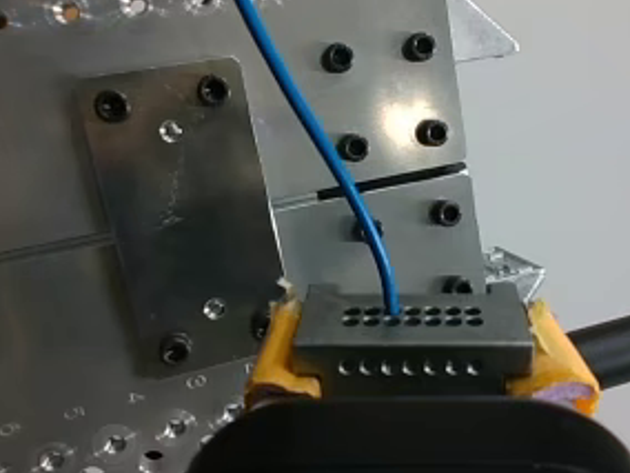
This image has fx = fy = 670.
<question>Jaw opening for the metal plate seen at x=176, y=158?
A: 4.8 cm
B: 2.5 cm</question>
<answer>A</answer>
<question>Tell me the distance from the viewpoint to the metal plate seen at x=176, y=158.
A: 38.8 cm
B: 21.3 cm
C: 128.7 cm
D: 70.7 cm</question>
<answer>B</answer>
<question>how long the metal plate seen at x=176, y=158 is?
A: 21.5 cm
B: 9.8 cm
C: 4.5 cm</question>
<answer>B</answer>
